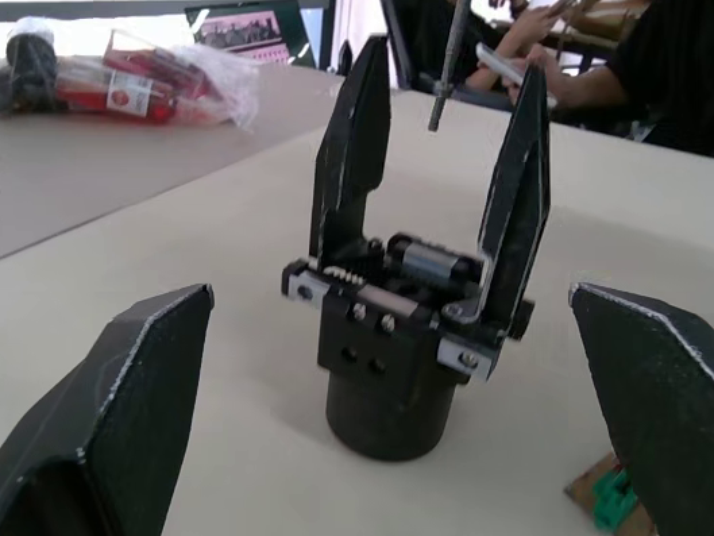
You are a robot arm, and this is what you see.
depth of point [124, 346]
Use centimeters. -> Approximately 7.0 centimeters.
depth of point [581, 470]
Use centimeters. -> Approximately 20.1 centimeters.
depth of point [382, 118]
Use centimeters. -> Approximately 17.3 centimeters.
depth of point [20, 96]
Use centimeters. -> Approximately 44.4 centimeters.
depth of point [285, 276]
Use centimeters. -> Approximately 18.7 centimeters.
